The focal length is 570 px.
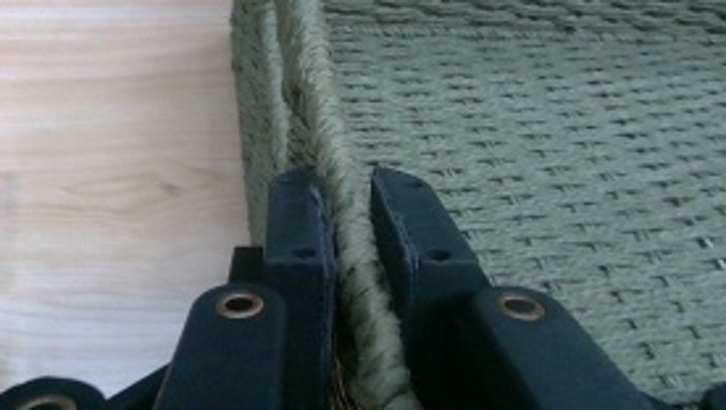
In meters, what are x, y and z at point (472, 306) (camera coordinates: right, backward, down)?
(0.013, -0.074, 0.013)

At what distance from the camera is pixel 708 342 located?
0.208 meters

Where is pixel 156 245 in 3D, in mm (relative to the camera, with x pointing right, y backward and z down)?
(-77, -205, 15)

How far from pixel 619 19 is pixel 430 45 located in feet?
0.345

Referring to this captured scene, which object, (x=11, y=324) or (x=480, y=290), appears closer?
(x=480, y=290)

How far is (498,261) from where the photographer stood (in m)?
0.213

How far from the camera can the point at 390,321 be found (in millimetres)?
82

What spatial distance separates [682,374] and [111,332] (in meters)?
0.187

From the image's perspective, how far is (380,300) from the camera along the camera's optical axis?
84mm

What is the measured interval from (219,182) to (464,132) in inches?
4.15

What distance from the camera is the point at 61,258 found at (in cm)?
19.3

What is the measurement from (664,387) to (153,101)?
22.3cm

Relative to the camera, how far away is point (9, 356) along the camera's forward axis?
0.555 feet

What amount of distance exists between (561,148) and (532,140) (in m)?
0.012

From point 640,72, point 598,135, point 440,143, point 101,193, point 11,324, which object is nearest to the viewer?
point 11,324

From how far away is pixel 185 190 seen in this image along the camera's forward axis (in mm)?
222

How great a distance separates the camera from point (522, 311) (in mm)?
75

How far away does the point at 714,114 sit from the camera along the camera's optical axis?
0.289m

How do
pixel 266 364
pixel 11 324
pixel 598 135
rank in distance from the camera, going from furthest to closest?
1. pixel 598 135
2. pixel 11 324
3. pixel 266 364

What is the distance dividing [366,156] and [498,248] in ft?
0.202

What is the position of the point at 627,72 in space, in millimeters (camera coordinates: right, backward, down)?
(128, -297, -65)

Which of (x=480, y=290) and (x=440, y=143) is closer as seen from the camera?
(x=480, y=290)

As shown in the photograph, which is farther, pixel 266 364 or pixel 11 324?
pixel 11 324
